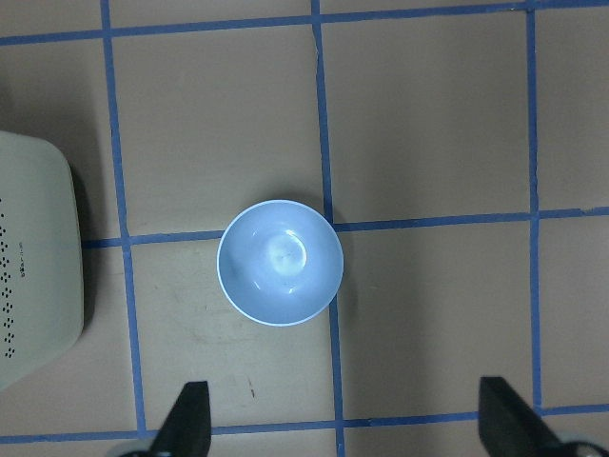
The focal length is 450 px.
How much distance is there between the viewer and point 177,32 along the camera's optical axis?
1.608ft

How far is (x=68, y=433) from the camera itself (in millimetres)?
549

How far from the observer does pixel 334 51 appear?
0.494 m

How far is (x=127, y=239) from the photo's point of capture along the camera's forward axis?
52.0cm

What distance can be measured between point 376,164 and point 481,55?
16.6 centimetres

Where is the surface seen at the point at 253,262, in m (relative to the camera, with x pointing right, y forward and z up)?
(-0.068, 0.515, -0.040)

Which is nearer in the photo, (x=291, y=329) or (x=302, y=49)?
(x=302, y=49)

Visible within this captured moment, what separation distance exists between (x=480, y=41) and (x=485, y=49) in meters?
0.011

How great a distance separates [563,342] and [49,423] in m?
0.639

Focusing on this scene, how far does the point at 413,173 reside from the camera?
1.680 feet

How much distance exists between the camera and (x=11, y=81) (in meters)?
0.495

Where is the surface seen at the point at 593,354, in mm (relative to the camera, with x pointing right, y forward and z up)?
(343, 540, -155)

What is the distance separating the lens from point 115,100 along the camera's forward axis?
19.64 inches

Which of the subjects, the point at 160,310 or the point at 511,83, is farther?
the point at 160,310

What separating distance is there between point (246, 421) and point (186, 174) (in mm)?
308

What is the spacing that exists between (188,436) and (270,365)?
0.440 m

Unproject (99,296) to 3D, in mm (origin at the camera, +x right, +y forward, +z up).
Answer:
(-253, 528, -82)

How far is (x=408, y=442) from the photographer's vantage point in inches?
21.54

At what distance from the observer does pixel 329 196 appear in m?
0.517

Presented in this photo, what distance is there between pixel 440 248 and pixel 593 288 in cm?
19.1
